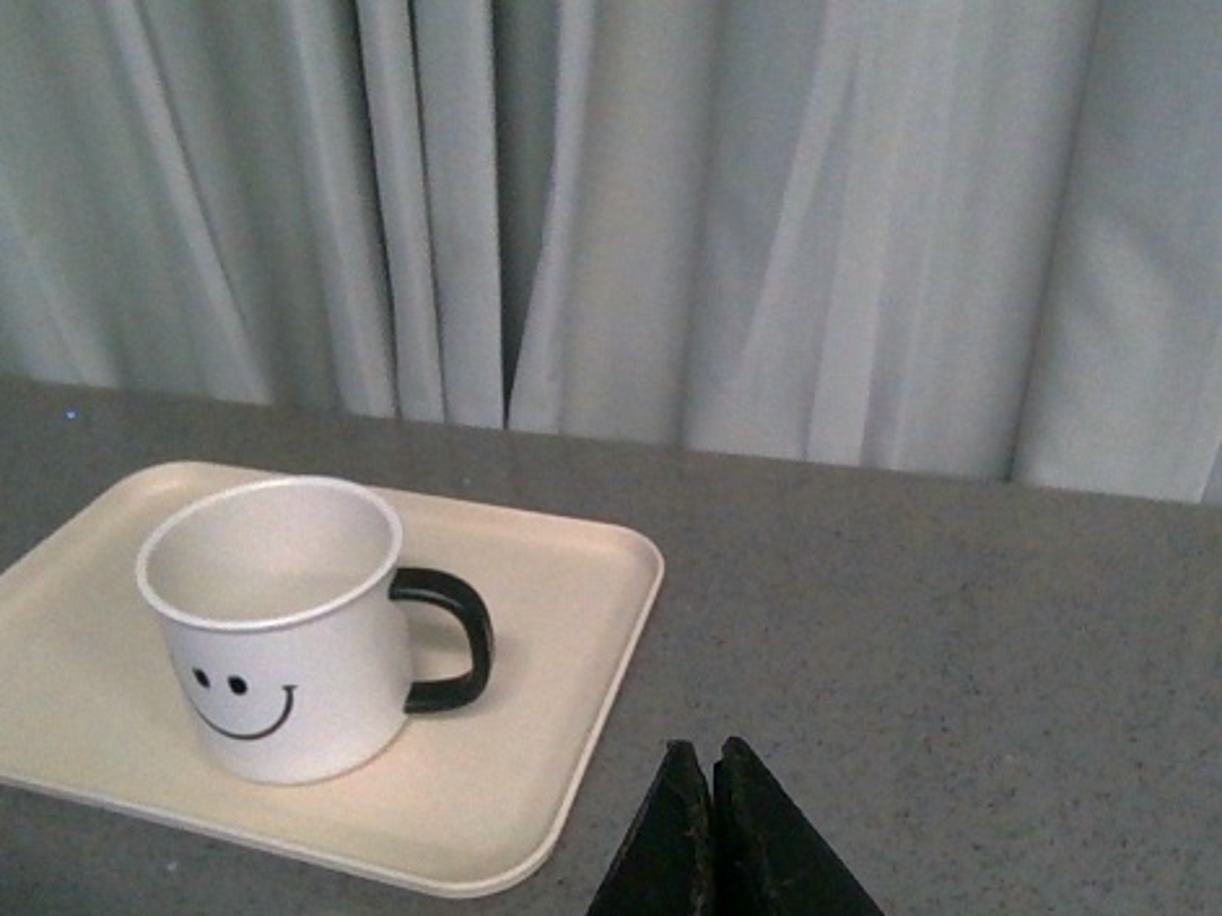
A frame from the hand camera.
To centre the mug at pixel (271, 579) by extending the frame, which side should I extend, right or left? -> left
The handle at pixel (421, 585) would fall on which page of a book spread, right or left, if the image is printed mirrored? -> right
